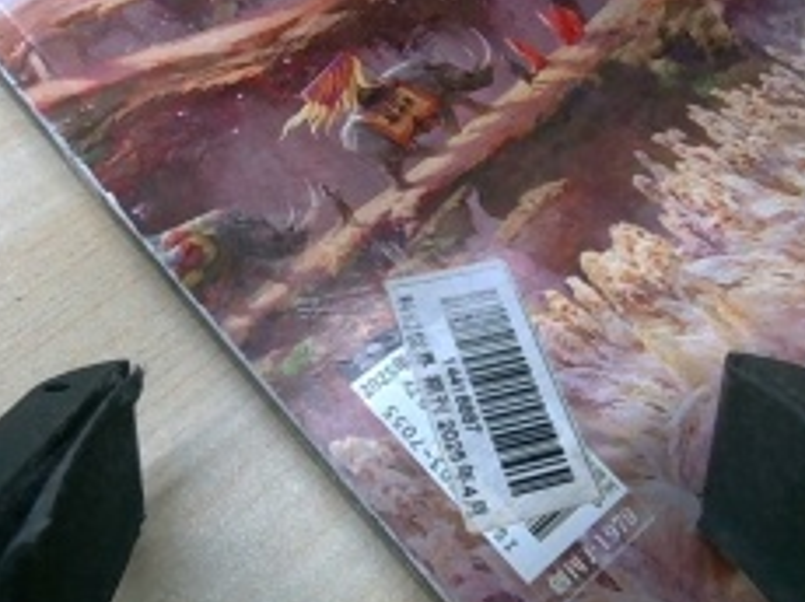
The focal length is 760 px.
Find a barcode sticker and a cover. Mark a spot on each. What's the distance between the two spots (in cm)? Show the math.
Barcode sticker: pixel (516, 470), depth ~ 10.2 cm
Cover: pixel (733, 134), depth ~ 13.3 cm
Gap across the image ~ 7.0 cm
Depth gap = 13.3 - 10.2 = 3.1 cm
Straight-line distance = sqrt(gap across the image**2 + depth gap**2) = sqrt(7.0**2 + 3.1**2) = 7.7 cm
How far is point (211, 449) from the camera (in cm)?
10.9
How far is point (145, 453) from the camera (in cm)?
10.9
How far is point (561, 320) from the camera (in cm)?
11.4
